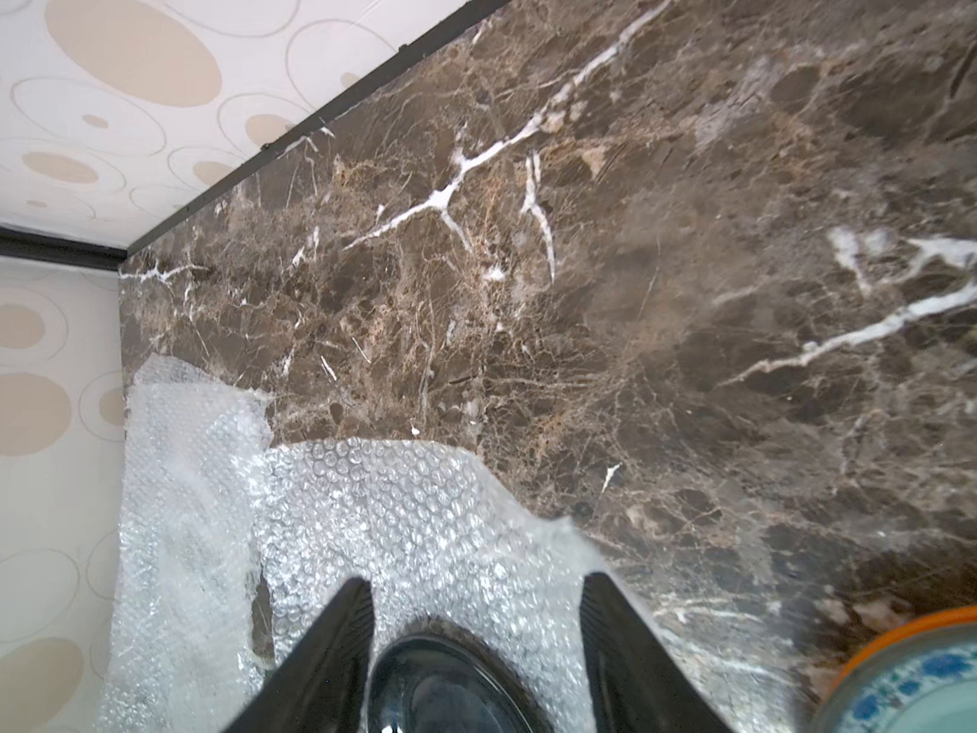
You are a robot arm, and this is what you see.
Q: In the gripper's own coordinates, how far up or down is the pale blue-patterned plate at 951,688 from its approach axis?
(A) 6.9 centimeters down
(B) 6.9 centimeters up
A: (A) 6.9 centimeters down
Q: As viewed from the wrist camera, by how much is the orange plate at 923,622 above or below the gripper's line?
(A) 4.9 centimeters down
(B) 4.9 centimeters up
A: (A) 4.9 centimeters down
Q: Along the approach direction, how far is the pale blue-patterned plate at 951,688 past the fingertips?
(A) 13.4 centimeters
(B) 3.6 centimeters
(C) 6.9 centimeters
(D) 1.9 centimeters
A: (D) 1.9 centimeters
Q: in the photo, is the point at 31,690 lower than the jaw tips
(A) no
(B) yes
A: (B) yes
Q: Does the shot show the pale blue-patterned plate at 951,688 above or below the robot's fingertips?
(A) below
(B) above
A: (A) below
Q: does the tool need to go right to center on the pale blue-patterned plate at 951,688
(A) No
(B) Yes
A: (B) Yes
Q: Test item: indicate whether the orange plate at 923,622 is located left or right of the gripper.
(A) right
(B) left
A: (A) right
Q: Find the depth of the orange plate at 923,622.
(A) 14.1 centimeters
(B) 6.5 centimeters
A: (A) 14.1 centimeters
